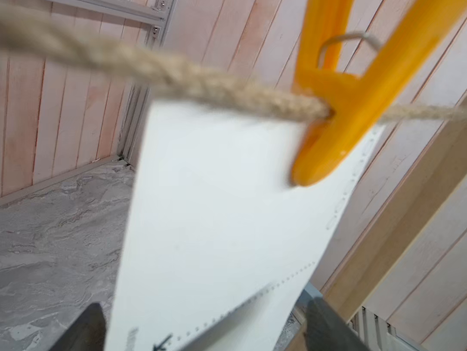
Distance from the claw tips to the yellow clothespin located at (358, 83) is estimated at 8 centimetres.
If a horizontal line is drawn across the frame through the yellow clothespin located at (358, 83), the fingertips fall below it.
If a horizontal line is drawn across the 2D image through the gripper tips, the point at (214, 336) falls below it.
